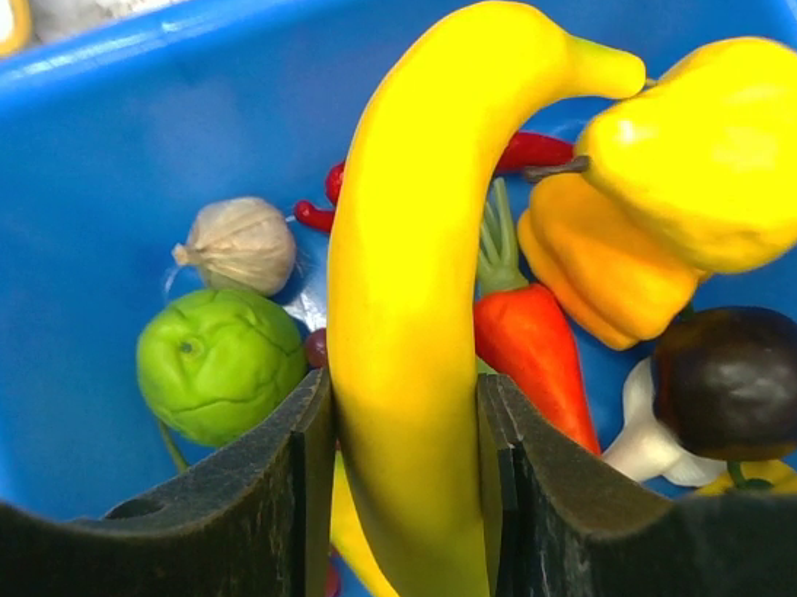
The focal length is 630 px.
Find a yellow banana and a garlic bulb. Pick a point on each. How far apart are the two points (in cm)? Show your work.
Yellow banana: at (494, 61), depth ≈ 13.9 cm
Garlic bulb: at (238, 249), depth ≈ 26.9 cm
Offset across the image ≈ 10.3 cm
Depth offset = 26.9 − 13.9 = 13.0 cm
Straight-line distance = √(offset across the image² + depth offset²) = √(10.3² + 13.0²) = 16.6 cm
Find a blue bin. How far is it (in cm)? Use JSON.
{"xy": [53, 169], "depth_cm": 21.9}
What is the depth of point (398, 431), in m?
0.129
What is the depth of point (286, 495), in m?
0.087
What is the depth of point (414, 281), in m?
0.128
